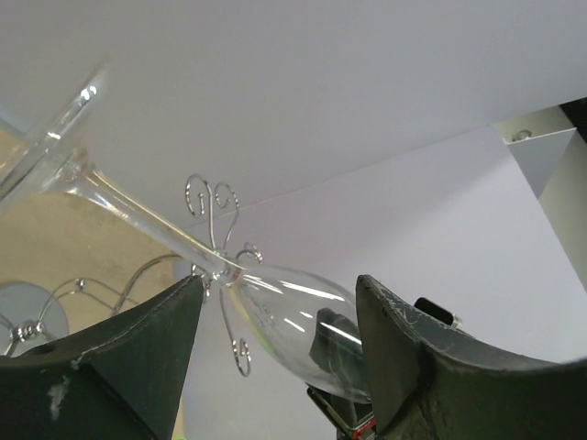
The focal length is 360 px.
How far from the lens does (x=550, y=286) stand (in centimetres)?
75.3

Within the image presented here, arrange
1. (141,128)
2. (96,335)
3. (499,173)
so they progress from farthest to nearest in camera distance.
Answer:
(499,173) → (141,128) → (96,335)

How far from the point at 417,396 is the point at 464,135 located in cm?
99.2

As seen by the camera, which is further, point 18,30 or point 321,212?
point 321,212

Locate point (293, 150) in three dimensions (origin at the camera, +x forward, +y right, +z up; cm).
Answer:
(84.9, -1.2, 17.2)

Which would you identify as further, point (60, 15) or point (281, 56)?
point (281, 56)

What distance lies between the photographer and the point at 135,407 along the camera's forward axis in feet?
0.28

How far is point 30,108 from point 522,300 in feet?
3.30

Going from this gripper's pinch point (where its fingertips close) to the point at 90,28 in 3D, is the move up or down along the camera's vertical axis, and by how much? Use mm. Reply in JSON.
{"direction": "up", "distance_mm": 302}

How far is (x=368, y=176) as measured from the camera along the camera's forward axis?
96.5cm

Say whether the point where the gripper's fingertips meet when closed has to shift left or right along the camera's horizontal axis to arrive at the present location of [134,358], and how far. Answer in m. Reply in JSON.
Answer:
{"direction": "left", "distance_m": 0.031}

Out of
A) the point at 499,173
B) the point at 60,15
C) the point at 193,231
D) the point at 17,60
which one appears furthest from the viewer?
the point at 193,231

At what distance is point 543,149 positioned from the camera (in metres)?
1.11

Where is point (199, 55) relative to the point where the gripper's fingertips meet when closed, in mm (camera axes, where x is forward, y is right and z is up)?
(432, -153, 299)

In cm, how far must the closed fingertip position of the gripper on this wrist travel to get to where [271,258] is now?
80.0

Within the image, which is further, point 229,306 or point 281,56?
point 229,306

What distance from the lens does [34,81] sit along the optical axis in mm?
549

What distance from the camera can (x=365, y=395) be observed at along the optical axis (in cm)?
22.9

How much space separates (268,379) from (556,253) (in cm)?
70.0

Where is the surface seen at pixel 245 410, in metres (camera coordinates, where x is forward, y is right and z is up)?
(0.799, -0.119, -0.422)

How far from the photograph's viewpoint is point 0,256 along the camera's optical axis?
19.87 inches

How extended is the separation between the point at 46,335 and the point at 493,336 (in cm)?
81.2

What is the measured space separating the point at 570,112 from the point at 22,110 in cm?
281.6

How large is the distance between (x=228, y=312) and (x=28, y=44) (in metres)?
0.66

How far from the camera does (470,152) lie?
35.82 inches

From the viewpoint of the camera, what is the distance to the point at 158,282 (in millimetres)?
862

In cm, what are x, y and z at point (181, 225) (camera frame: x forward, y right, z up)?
(102.7, -33.7, -0.5)
